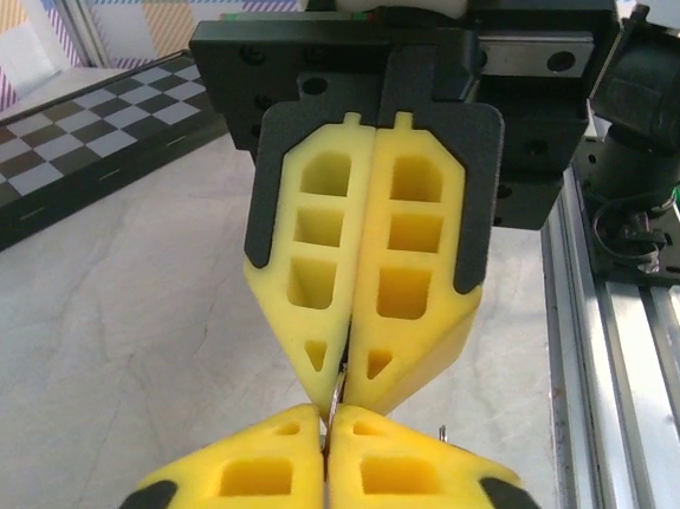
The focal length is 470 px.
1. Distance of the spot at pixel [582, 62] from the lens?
Somewhere near 114 millimeters.
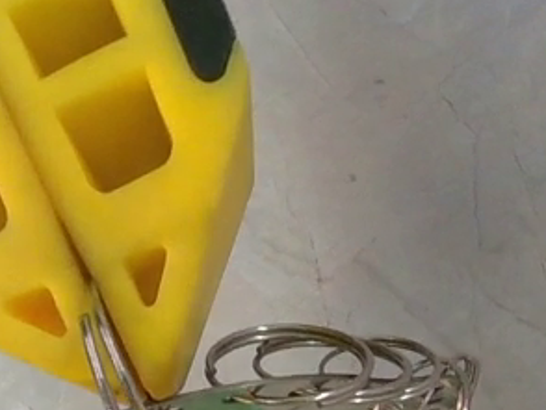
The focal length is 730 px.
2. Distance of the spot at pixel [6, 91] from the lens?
Somewhere near 75 millimeters.
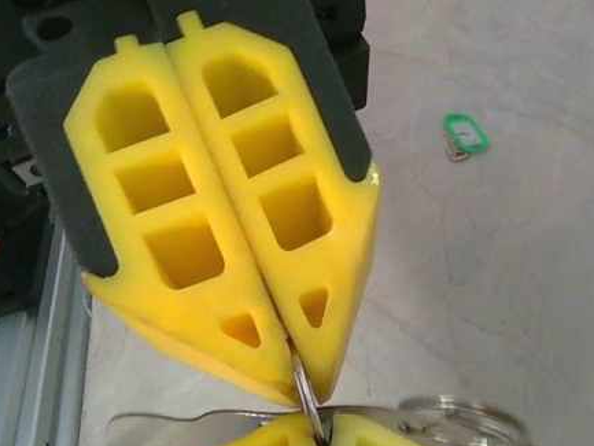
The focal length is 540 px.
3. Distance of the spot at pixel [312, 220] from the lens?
Somewhere near 95 millimeters.
